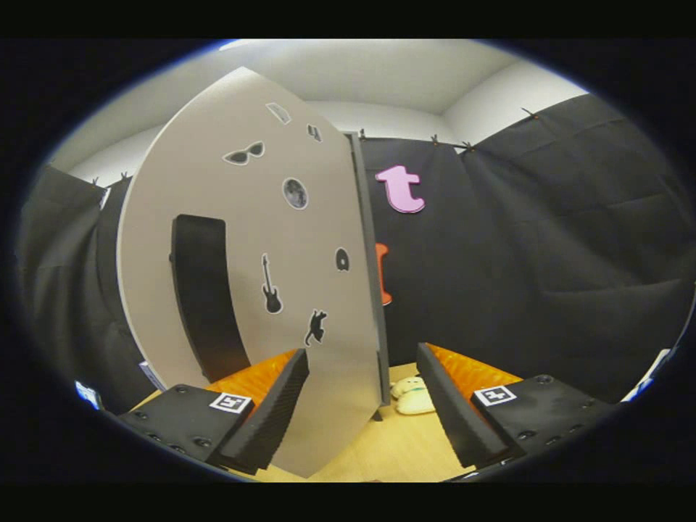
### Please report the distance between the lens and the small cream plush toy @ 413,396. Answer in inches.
22.2in or so.

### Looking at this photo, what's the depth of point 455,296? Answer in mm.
It's 854mm away.

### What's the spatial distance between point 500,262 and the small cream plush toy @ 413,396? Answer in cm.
68.6cm

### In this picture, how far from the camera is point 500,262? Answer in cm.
The camera is 83.7cm from point 500,262.

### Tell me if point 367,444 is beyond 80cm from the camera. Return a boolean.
False

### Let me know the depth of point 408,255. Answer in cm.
84.1cm from the camera.

